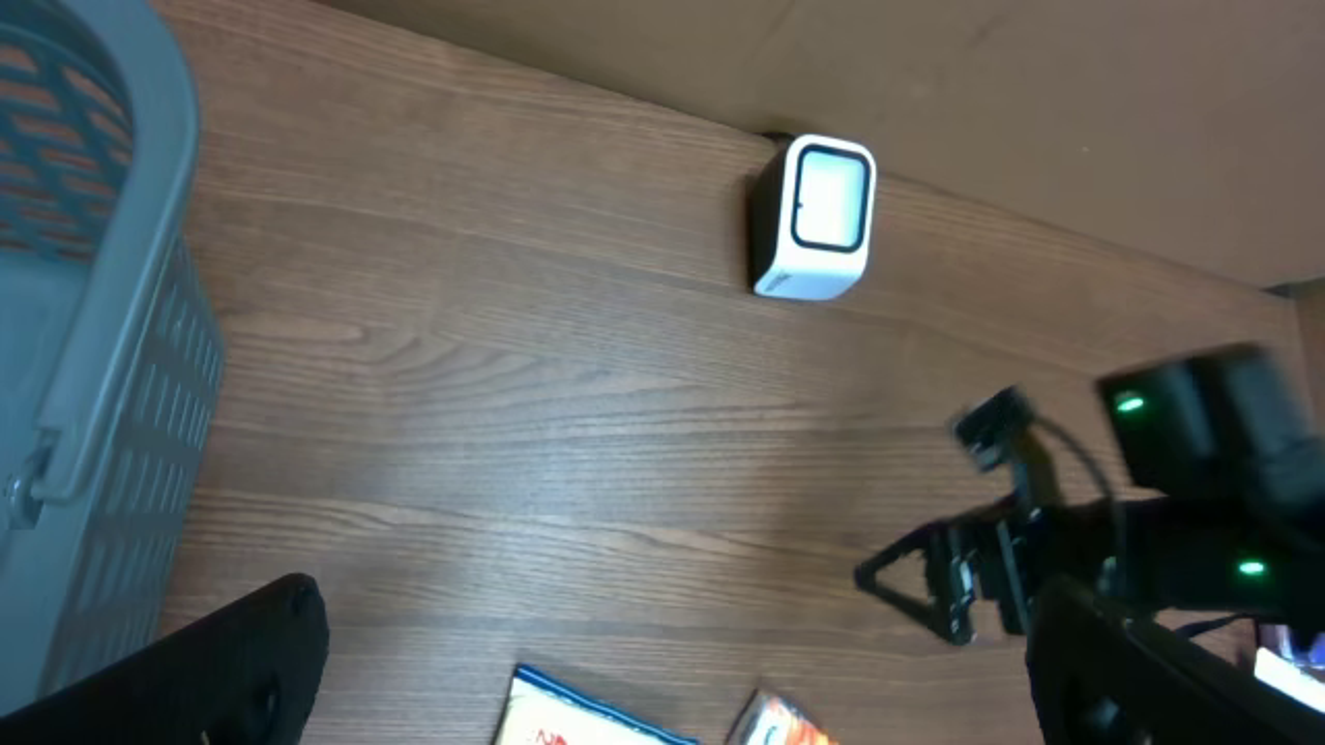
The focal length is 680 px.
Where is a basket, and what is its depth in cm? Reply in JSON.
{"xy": [112, 352], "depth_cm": 20.0}
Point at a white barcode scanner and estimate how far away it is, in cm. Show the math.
Location: (812, 197)
Edges: (812, 135), (812, 299)
Size in pixels = 299 - 135 = 164 px
True size ≈ 13.9 cm
Distance = focal length × true size / size in pixels = 680 × 13.9 / 164 = 57.6 cm
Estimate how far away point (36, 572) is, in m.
0.20
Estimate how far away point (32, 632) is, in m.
0.20
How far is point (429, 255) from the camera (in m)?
0.51
